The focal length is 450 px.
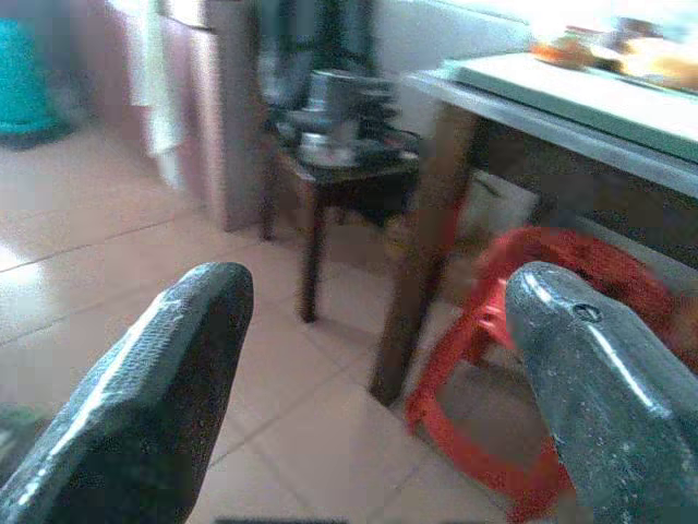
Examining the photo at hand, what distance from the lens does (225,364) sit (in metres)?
0.082

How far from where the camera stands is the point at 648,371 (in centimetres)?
6.1

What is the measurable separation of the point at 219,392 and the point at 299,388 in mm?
936

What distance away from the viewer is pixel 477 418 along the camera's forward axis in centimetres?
97.3

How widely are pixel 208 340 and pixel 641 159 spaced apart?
508 millimetres

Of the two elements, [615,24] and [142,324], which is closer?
[142,324]

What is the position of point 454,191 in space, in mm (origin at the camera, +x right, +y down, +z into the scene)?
(148, -101, 648)

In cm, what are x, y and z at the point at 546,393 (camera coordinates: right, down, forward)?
(3.6, 2.5, 8.1)

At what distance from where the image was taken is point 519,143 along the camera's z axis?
0.562m

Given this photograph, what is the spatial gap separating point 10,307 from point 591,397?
1.277 metres

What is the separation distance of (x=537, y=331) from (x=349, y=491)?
85.8 centimetres

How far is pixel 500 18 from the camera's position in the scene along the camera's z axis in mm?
1153

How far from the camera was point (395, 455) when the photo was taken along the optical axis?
35.03 inches

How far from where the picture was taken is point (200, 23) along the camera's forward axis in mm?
1057

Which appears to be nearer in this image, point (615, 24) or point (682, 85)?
point (682, 85)

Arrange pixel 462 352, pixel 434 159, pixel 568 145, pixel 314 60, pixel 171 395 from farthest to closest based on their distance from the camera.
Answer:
pixel 314 60
pixel 462 352
pixel 434 159
pixel 568 145
pixel 171 395

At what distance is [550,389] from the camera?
0.080m
